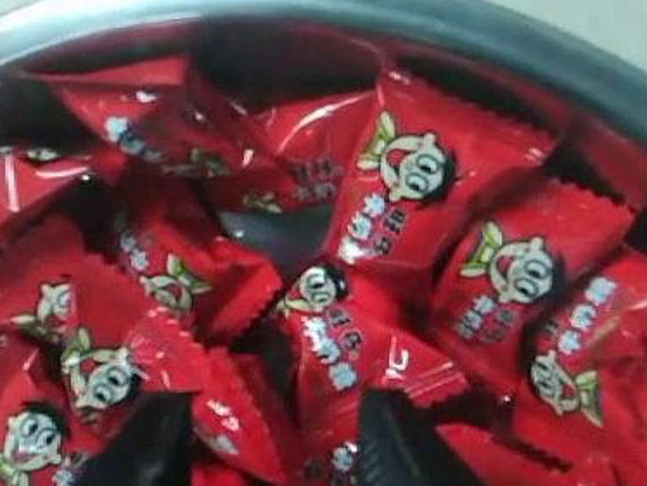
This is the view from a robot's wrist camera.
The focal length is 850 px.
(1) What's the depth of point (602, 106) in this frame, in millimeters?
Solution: Roughly 122mm.
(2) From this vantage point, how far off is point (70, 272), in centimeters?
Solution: Roughly 15.8cm from the viewpoint.
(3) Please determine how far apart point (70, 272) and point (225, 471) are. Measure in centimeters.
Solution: Straight line: 4.7cm.
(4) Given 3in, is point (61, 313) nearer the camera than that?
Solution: no
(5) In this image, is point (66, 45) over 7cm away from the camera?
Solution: yes
